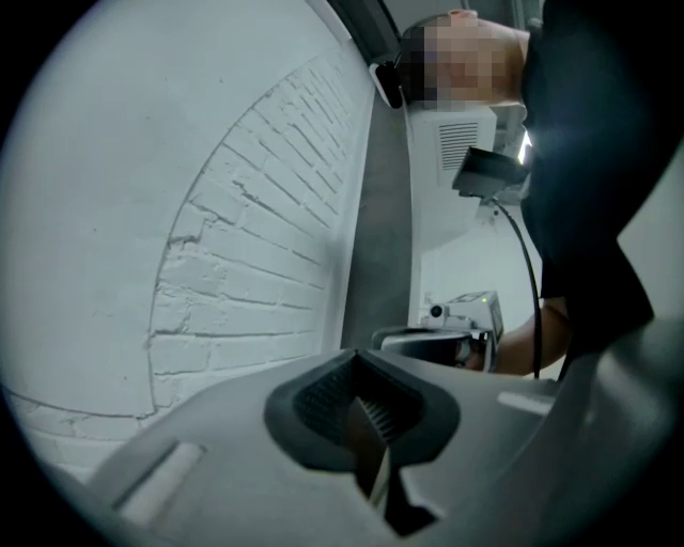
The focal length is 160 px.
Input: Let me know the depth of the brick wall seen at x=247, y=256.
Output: It's roughly 27.0 centimeters from the lens.
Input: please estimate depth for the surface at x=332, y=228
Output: It's 49.3 centimeters away.
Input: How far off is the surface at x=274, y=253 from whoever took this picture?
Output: It's 32.2 centimeters away.
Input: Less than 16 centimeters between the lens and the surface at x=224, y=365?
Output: no
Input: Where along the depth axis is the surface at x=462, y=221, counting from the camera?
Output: 219.3 centimeters, roughly.
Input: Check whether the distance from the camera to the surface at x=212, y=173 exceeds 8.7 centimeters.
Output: yes
